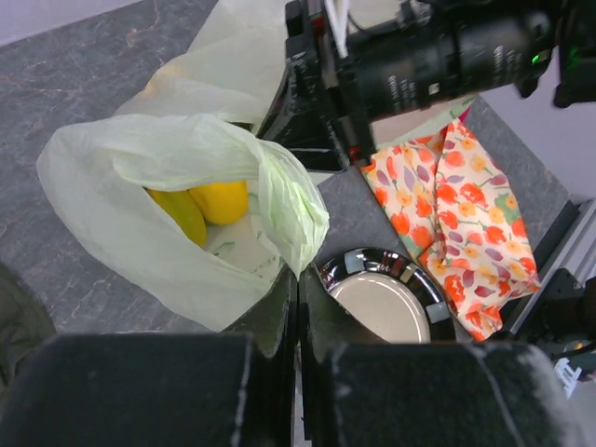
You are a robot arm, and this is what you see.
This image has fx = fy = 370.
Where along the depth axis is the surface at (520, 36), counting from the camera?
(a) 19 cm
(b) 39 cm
a
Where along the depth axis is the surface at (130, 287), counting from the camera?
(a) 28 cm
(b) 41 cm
b
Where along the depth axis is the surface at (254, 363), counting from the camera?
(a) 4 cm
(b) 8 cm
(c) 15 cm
a
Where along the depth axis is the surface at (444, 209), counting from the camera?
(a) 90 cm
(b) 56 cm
b
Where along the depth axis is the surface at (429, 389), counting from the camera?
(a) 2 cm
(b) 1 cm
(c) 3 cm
c
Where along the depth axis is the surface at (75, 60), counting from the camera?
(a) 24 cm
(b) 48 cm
b
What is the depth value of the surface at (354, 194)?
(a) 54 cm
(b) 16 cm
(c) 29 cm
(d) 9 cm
a
